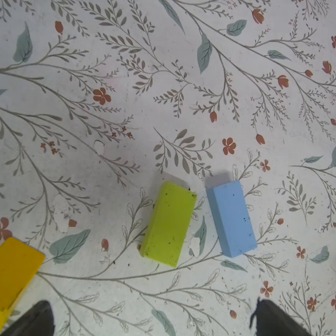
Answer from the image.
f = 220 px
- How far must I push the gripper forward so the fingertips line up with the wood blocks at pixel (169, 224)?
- 85 mm
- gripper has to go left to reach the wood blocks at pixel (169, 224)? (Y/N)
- N
